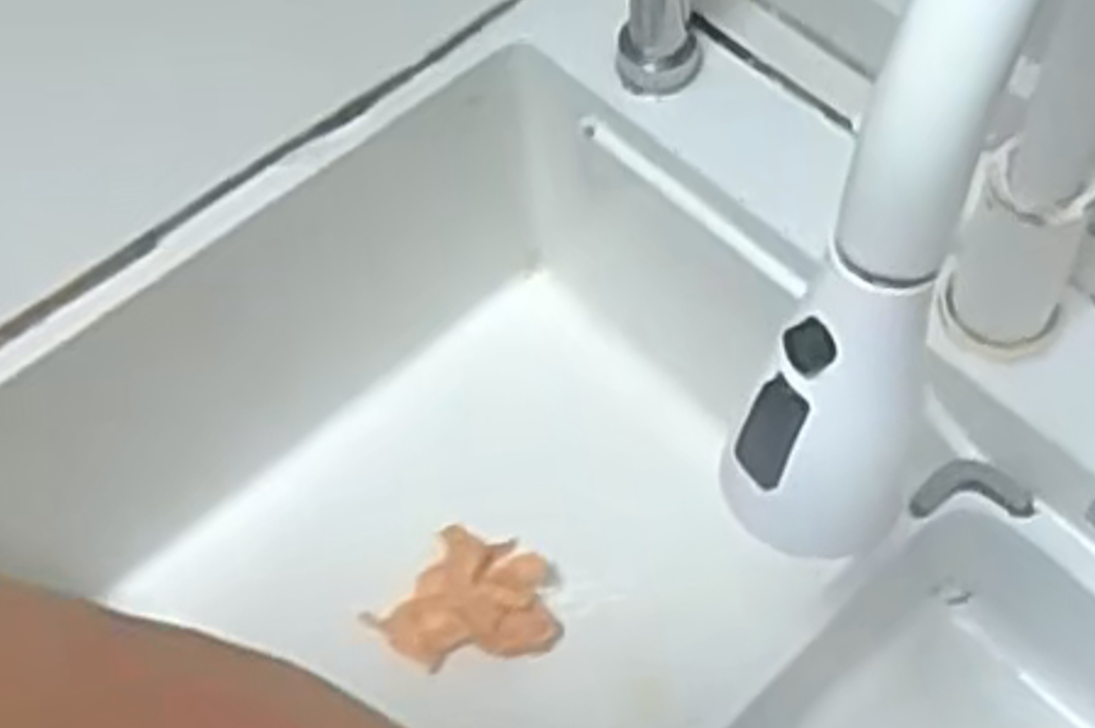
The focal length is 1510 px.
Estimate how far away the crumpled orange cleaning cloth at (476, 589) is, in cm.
79.9
